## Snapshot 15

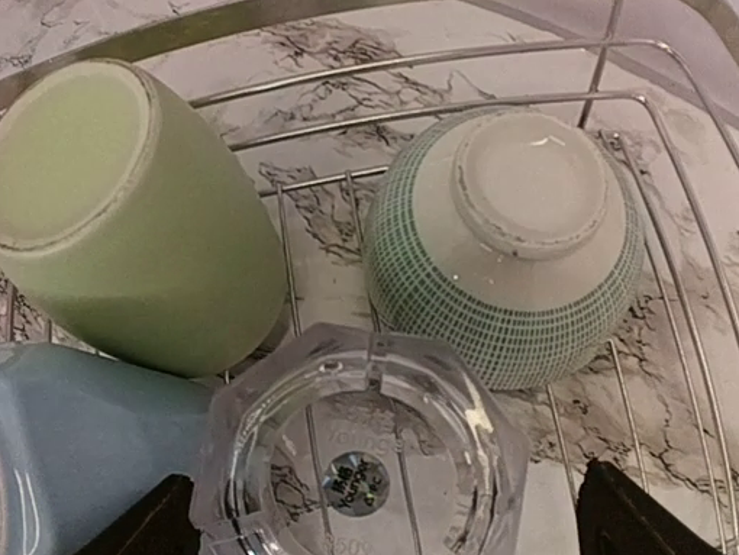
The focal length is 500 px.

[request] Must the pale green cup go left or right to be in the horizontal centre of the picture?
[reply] right
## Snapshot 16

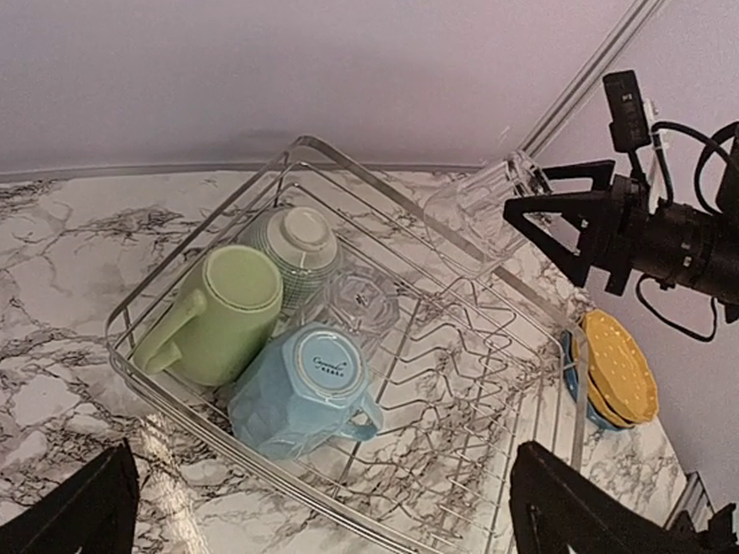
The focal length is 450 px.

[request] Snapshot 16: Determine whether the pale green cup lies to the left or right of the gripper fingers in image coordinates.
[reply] left
